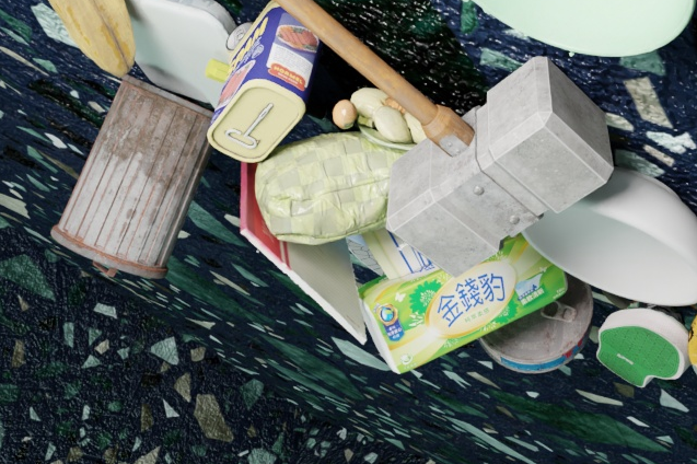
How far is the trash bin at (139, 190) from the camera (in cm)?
111.4
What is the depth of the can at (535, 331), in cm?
107.9
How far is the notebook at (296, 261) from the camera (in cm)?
92.9
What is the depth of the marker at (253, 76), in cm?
96.6
